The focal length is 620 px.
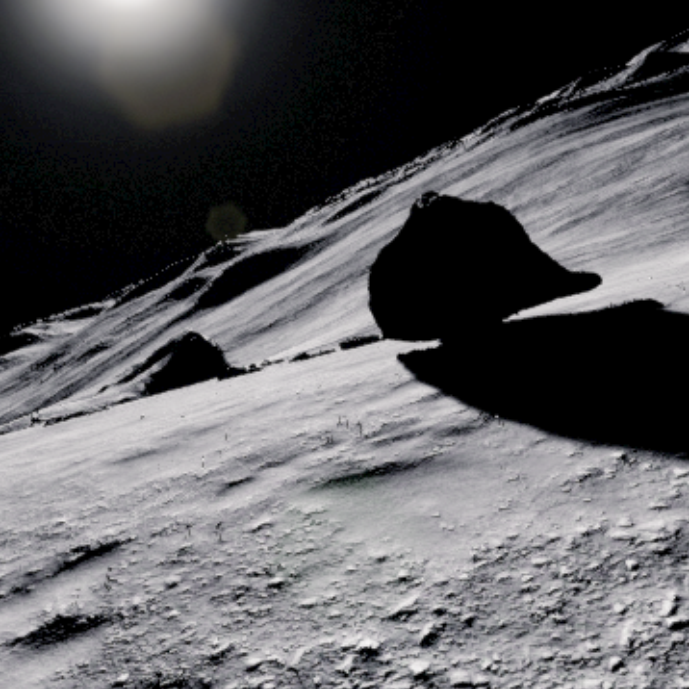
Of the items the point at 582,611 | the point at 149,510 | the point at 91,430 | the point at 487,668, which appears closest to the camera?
the point at 487,668

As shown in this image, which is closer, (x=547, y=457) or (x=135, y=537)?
(x=547, y=457)

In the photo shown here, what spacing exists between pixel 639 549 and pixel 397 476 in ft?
5.99

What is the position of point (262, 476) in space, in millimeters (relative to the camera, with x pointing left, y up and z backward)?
(773, -1174, -5573)

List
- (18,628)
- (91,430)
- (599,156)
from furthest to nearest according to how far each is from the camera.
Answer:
(599,156) > (91,430) > (18,628)

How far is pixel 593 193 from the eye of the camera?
51.7 metres

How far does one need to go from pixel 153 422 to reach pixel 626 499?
841 cm

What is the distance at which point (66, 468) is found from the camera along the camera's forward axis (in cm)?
832

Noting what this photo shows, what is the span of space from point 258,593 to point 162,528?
1.64 meters

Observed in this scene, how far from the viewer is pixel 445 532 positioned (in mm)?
3793

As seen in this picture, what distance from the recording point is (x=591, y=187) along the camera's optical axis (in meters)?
54.6

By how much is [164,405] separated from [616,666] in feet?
39.4

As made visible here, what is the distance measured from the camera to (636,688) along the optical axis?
2435 mm

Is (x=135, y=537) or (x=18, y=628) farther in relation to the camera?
(x=135, y=537)

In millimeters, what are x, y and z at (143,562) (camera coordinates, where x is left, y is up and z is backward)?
(1481, -1578, -4420)

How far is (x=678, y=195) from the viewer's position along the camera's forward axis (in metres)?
38.6

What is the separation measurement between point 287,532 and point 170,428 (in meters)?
5.35

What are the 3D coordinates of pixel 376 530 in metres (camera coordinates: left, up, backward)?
(-0.16, -1.15, -4.02)

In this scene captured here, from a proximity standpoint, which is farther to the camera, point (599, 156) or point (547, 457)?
point (599, 156)

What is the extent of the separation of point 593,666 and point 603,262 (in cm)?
2474

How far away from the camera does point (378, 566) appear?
361 cm

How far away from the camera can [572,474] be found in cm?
409

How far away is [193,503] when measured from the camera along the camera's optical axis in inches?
211
